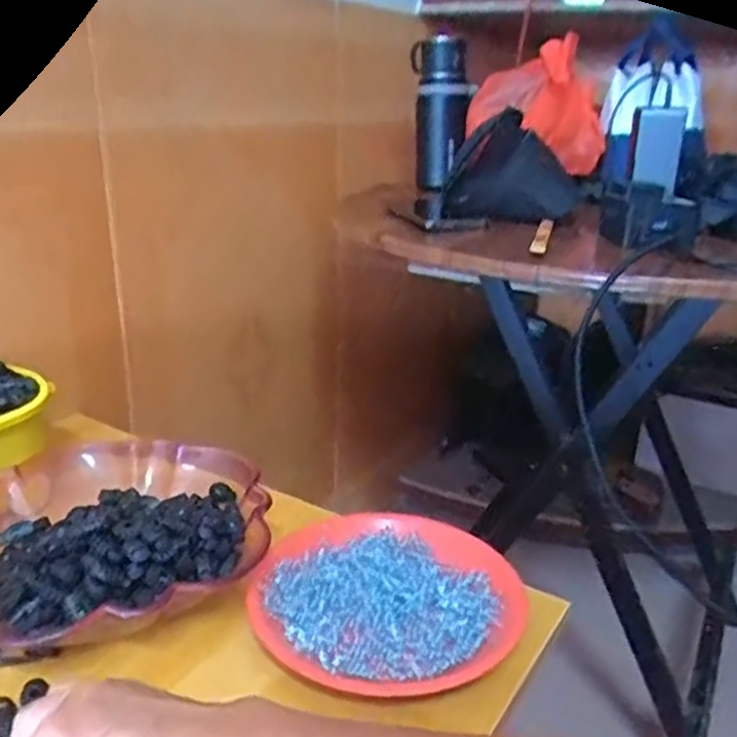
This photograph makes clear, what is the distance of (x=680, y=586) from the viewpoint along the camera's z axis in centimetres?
141.0

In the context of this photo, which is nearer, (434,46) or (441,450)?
(434,46)

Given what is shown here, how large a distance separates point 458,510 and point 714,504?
1.825 feet

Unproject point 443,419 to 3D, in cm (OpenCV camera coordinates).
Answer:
(16.1, 10.8, 153.8)

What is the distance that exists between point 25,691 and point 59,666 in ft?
0.10

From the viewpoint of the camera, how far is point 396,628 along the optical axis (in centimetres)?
50.3

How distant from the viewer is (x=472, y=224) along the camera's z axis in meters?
0.82

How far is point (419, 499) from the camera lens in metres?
1.70

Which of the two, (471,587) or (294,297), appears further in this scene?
(294,297)

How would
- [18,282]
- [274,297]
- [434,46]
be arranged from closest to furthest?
1. [18,282]
2. [434,46]
3. [274,297]

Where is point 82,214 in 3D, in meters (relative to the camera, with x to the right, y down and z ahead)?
(-0.323, -0.175, 0.816)

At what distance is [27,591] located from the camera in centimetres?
48.4

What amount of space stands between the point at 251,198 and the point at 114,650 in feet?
2.85

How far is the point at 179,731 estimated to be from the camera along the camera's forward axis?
12.26 inches

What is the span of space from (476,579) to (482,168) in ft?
1.81

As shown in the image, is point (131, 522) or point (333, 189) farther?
point (333, 189)

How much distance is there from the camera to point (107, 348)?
2.830 ft

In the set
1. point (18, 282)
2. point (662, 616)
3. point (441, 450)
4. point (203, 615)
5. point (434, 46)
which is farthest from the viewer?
point (441, 450)

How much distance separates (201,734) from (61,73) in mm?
724

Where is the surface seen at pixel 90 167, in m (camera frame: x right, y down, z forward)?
(-0.313, -0.227, 0.815)

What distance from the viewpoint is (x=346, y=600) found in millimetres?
526

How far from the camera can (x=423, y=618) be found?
510mm

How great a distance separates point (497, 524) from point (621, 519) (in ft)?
1.04
